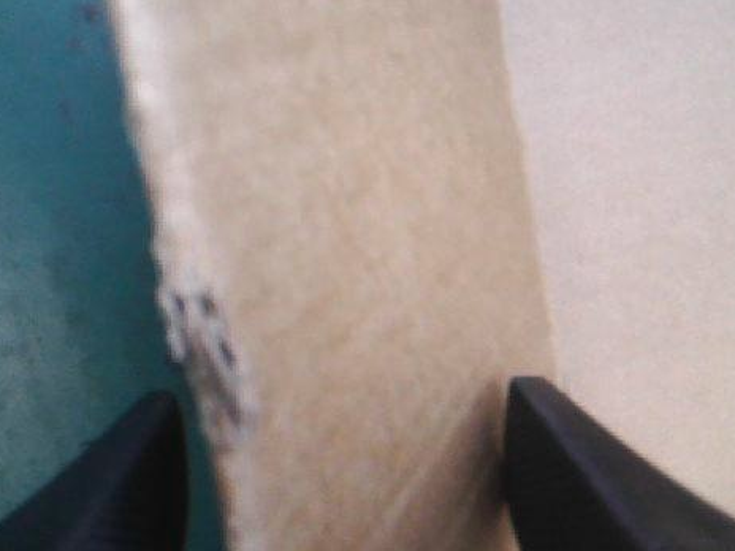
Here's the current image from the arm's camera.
**Question:** how far apart the surface at (x=135, y=499) and the surface at (x=656, y=295)
[metres]
**Answer:** About 0.133 m

**Question:** When you look at this picture and think about how far things are from the camera, which would you say is nearer, the surface at (x=604, y=315) or the surface at (x=135, y=499)?
**Answer:** The surface at (x=135, y=499)

**Question:** In this photo, does the surface at (x=3, y=364) lie less than 0.093 m from the point the shot was taken from?
**Answer:** No

**Question:** Let me know the depth of the surface at (x=10, y=29). [metres]
**Answer:** About 0.153 m

**Question:** What's the distance to the surface at (x=656, y=295) from the camera position in metres?
**Answer:** About 0.182 m

**Question:** The surface at (x=715, y=30) is less than 0.07 m from camera, true?
**Answer:** No

**Question:** distance camera the surface at (x=81, y=497)
[metres]
**Answer:** About 0.086 m

